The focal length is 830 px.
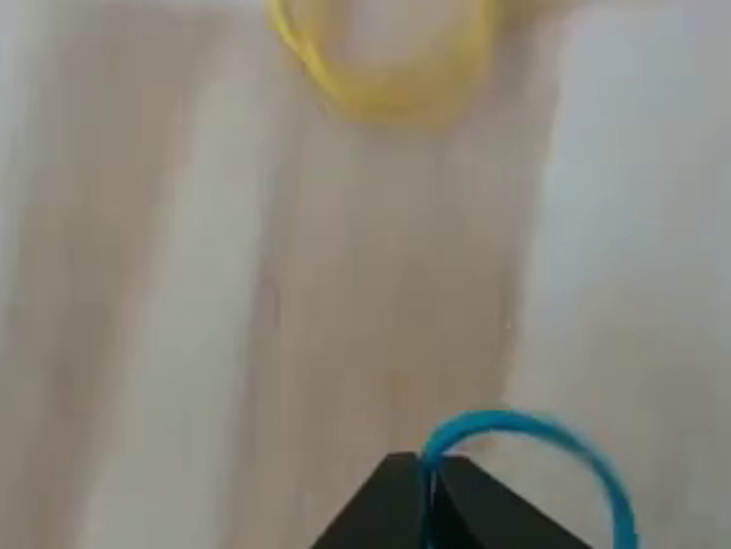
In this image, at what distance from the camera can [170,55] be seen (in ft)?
0.457

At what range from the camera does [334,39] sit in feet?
0.452

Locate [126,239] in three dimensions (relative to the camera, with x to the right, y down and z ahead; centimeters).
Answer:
(-4.0, -0.6, 13.9)

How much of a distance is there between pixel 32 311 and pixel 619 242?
0.098 m

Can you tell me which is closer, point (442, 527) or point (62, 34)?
point (442, 527)

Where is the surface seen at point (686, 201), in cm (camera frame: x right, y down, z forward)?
(5.1, -1.1, 13.4)

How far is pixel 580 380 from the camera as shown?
0.134 metres

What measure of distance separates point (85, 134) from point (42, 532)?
6.8 centimetres

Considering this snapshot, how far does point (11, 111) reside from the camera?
14.0cm

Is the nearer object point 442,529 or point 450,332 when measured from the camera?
point 442,529

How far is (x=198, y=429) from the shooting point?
13.7 cm

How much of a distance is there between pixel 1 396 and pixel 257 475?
46 mm

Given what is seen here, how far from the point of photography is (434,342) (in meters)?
0.135

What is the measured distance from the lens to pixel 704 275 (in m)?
0.133

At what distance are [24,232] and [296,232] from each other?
0.046 metres

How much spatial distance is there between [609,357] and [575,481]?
21 millimetres

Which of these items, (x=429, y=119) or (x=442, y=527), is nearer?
(x=442, y=527)

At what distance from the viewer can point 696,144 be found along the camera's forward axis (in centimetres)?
13.4

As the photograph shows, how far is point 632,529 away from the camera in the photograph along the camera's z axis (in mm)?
133

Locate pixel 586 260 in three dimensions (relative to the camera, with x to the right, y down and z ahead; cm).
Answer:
(3.5, -0.2, 13.4)

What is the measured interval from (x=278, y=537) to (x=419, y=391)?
3.4cm
